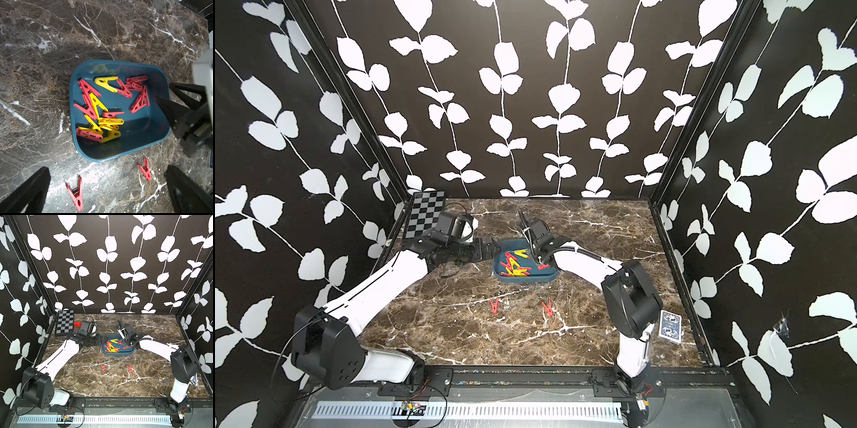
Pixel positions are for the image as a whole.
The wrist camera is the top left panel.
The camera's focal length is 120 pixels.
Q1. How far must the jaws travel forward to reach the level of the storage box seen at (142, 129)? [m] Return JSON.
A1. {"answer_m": 0.198}

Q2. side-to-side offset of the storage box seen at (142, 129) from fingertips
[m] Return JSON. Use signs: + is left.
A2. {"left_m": -0.096}

